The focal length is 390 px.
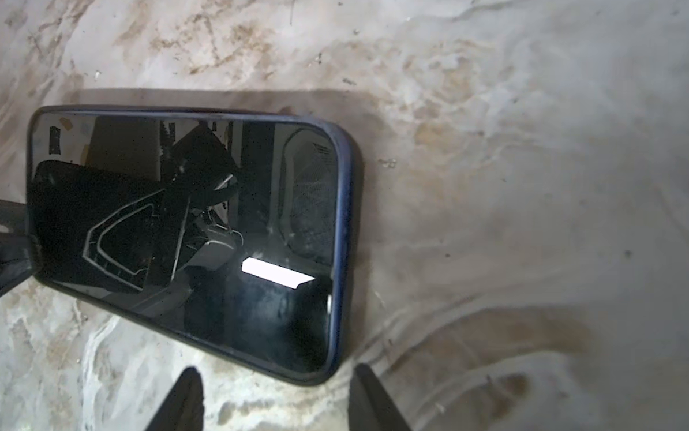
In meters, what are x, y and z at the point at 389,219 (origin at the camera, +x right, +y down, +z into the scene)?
(0.012, 0.001, 0.118)

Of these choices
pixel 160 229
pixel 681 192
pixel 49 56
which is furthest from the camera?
pixel 49 56

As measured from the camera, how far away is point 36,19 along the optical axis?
16.3cm

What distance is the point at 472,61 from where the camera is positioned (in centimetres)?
10.8

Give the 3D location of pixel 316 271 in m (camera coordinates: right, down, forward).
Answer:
(-0.009, 0.014, 0.113)

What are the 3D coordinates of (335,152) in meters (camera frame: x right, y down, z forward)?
(-0.003, -0.016, 0.106)

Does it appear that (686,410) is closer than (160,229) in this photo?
Yes

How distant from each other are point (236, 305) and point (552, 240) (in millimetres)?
88

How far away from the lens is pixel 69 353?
0.164 meters

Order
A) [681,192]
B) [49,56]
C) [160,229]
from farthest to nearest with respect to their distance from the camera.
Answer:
[49,56], [160,229], [681,192]

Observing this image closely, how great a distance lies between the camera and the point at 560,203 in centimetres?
10.5

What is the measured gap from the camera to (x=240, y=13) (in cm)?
12.8

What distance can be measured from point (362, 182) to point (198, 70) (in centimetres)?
7.4

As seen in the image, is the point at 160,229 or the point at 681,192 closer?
the point at 681,192

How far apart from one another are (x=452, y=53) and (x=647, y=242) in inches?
2.36

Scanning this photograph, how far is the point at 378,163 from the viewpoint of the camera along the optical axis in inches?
4.62

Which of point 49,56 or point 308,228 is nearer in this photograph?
point 308,228

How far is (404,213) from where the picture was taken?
11.6 cm

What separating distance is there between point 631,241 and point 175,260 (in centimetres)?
12.5

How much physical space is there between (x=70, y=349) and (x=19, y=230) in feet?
0.185

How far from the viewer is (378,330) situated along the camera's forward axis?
121 millimetres

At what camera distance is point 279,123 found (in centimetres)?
11.1
